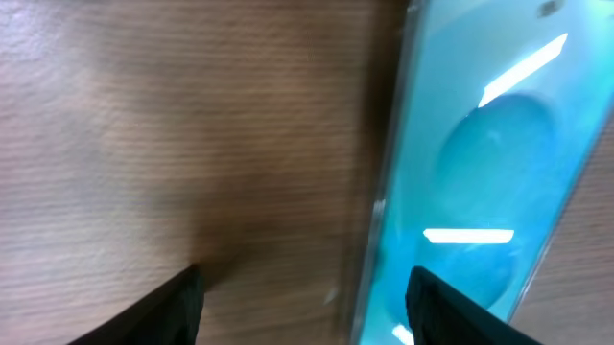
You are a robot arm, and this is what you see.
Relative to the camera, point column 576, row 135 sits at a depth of 10 centimeters.
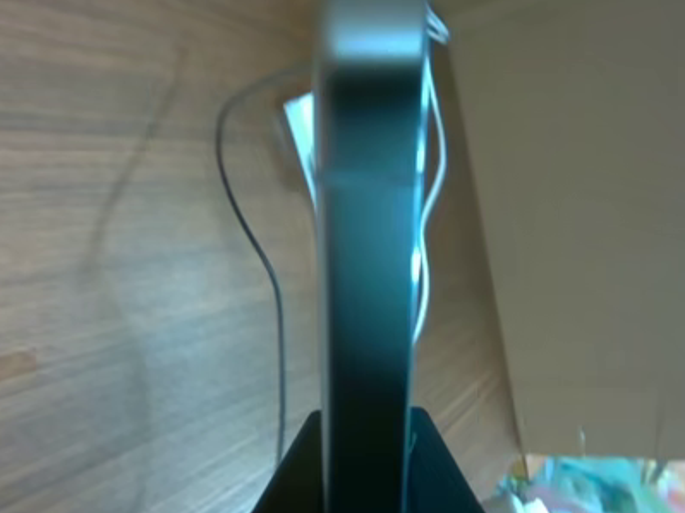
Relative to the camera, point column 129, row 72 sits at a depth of 45 centimeters.
